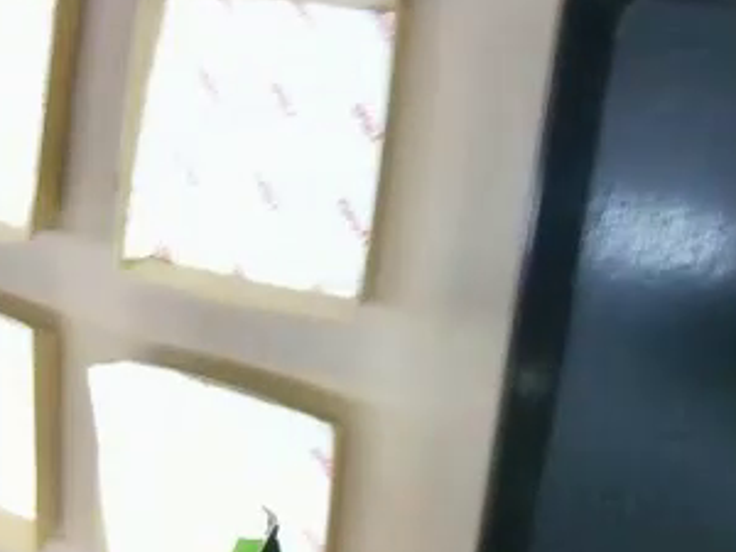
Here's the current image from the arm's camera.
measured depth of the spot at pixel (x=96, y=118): 18 in
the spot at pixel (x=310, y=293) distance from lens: 16 in
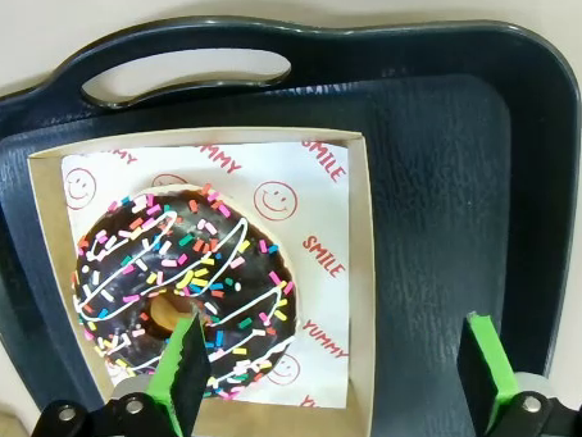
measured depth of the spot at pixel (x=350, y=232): 7 in
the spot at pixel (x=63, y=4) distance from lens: 7 in
